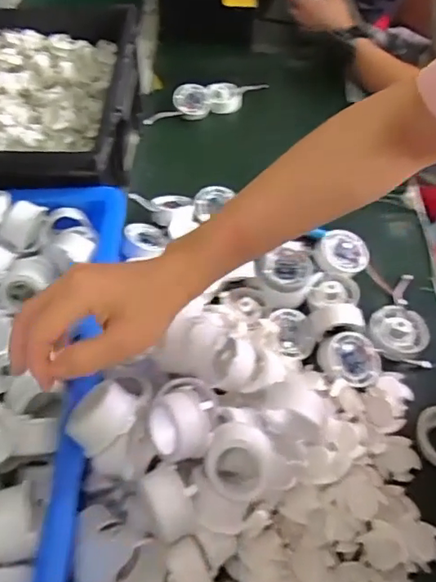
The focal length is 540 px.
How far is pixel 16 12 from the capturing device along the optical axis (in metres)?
0.738

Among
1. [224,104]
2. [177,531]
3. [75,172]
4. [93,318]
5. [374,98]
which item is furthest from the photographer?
[224,104]

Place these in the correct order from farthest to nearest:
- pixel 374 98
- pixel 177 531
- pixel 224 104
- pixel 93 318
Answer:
1. pixel 224 104
2. pixel 177 531
3. pixel 374 98
4. pixel 93 318

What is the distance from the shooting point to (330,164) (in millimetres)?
388

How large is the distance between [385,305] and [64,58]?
1.885 feet

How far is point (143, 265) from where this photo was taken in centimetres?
38.3

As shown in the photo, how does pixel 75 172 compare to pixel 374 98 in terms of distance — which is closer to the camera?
pixel 374 98

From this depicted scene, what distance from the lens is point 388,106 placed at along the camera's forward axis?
390mm

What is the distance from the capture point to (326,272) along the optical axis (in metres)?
0.666

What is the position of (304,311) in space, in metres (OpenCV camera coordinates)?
(0.097, 0.018, 0.647)

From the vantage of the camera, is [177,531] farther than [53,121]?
No

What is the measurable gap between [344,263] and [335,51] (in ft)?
1.357

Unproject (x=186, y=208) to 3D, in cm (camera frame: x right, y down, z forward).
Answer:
(-4.2, -11.1, 69.7)

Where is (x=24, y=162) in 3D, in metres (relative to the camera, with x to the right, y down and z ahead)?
(-0.219, -0.144, 0.574)

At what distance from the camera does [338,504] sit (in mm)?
522

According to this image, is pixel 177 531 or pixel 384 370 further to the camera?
pixel 384 370

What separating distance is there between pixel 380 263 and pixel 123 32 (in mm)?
492

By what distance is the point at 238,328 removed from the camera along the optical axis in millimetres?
579

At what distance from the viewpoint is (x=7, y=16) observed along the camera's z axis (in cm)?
74.0

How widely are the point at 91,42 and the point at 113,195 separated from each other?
33.3 centimetres

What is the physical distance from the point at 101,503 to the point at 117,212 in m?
0.288

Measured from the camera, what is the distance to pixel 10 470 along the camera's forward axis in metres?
0.492

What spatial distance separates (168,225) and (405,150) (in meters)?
0.366
